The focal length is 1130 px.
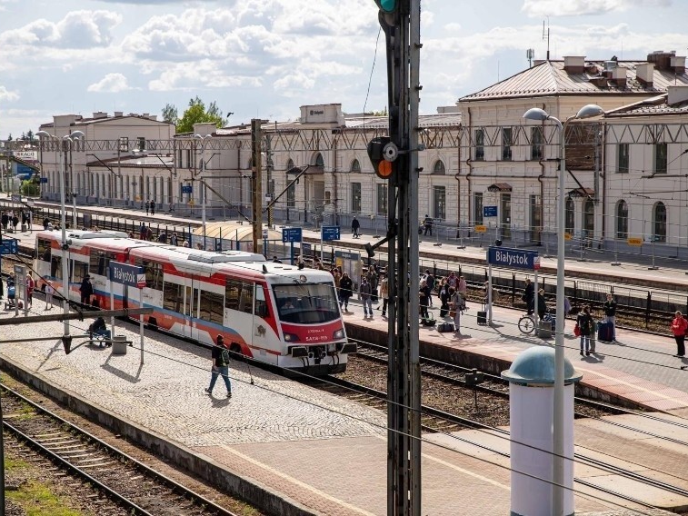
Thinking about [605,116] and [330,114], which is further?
[330,114]

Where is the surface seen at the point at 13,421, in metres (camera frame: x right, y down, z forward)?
(-6.62, 3.27, 22.66)

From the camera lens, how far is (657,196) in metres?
46.5

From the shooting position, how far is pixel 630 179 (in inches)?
1885

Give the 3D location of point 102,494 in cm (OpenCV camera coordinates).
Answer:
(-375, 367, 1756)

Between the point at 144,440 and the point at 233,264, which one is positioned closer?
the point at 144,440

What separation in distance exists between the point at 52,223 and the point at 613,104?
39836mm

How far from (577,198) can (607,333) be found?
2215 centimetres

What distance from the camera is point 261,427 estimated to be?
2029cm

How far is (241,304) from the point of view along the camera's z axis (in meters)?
26.1

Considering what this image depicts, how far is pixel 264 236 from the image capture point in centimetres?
4270

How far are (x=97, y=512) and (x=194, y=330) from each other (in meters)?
12.2

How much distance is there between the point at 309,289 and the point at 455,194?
33.7 meters

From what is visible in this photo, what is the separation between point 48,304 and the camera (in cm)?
3819

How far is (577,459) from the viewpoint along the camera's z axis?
17772 millimetres

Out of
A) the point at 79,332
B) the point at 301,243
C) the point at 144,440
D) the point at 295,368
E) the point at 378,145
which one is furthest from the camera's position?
the point at 301,243

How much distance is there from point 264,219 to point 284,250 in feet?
89.1

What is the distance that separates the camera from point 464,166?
57.6 metres

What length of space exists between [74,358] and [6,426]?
5.96 meters

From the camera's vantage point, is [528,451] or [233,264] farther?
[233,264]

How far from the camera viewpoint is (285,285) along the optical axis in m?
25.1

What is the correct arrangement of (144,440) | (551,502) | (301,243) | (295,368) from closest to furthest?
(551,502)
(144,440)
(295,368)
(301,243)

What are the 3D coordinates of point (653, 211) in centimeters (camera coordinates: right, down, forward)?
(1270, -192, 4670)
